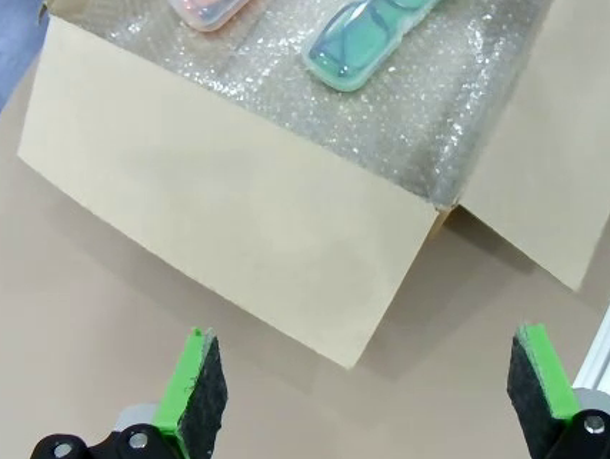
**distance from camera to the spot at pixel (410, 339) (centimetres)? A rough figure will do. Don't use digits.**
thirty-nine centimetres

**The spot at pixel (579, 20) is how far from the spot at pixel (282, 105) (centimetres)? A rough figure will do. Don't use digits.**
twenty-five centimetres

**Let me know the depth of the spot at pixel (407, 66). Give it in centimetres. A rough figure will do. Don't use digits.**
forty-two centimetres

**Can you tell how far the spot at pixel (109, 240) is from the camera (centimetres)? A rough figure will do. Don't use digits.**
forty-three centimetres

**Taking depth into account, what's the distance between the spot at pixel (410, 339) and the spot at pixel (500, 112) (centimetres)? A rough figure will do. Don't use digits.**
nineteen centimetres

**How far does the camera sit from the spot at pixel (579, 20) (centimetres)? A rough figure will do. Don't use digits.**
thirty-two centimetres

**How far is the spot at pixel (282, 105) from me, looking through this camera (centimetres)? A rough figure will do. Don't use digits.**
forty-three centimetres

